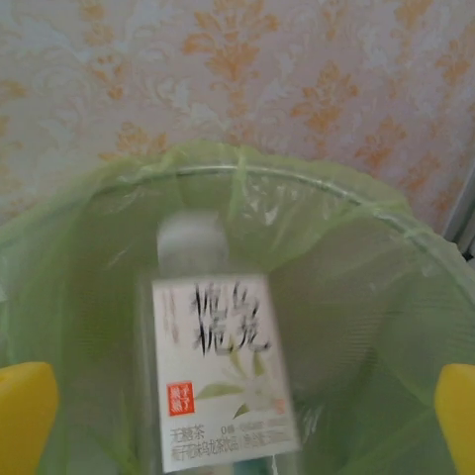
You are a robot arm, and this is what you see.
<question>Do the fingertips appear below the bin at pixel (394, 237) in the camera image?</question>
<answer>Yes.</answer>
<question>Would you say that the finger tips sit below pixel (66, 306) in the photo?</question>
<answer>Yes.</answer>
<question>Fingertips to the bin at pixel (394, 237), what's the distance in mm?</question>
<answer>Something like 131 mm.</answer>
